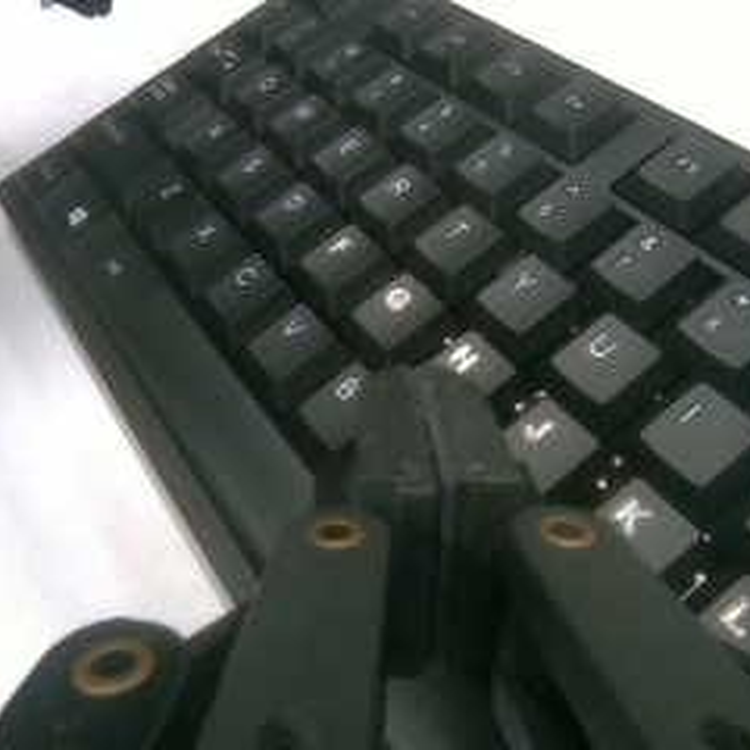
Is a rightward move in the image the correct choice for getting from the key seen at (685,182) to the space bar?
no
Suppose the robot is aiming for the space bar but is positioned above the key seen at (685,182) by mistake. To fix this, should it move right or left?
left
